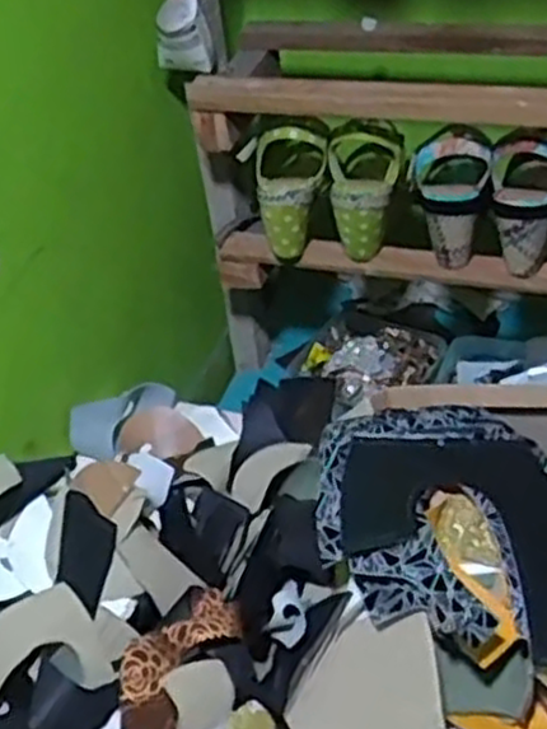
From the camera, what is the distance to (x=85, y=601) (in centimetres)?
73.6

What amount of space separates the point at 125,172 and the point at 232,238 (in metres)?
0.15

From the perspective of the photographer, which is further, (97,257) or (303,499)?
(97,257)

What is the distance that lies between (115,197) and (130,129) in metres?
0.08

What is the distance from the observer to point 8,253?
818mm

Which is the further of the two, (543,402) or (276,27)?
(276,27)

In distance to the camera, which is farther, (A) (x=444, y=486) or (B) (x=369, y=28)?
(B) (x=369, y=28)

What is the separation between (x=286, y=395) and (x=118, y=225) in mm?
317

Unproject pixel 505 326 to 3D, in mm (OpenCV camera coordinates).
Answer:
(341, -57, 1348)

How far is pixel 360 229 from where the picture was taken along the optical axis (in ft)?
3.22

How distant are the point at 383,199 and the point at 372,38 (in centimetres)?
21.2

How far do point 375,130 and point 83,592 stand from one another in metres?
0.55

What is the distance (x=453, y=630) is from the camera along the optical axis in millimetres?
654

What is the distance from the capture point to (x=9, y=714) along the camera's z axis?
2.425 ft

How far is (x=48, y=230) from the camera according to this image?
0.87m

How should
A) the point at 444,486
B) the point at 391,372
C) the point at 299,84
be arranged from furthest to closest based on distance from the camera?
1. the point at 391,372
2. the point at 299,84
3. the point at 444,486

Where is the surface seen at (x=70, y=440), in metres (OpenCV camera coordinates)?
(-0.208, 0.077, 0.953)

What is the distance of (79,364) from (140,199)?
0.731ft

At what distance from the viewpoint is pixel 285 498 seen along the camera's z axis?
0.82 meters

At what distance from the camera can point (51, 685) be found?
0.69 m

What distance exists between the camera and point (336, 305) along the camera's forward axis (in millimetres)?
1417

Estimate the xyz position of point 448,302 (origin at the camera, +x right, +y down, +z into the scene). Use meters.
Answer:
(0.256, -0.092, 1.342)

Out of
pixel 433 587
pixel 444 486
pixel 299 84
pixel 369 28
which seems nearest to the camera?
pixel 433 587
